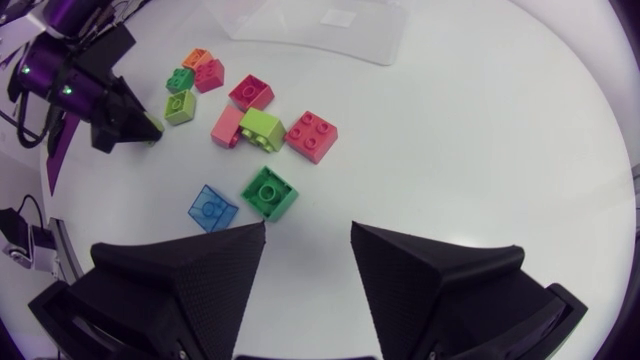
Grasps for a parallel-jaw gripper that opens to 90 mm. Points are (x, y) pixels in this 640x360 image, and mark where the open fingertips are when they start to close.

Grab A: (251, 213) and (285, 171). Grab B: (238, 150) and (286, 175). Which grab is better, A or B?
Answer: A

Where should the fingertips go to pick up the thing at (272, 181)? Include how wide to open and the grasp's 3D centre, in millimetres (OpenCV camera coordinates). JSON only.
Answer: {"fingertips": [[249, 176], [296, 217]], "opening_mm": 56, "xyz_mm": [-33, 23, 185]}

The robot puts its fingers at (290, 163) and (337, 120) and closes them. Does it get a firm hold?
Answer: Yes

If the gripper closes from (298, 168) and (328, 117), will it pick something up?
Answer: Yes

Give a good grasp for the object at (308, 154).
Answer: [[308, 177], [315, 105]]

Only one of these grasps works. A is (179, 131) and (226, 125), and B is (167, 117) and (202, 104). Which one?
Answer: B

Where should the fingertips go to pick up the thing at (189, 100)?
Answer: [[164, 121], [205, 101]]

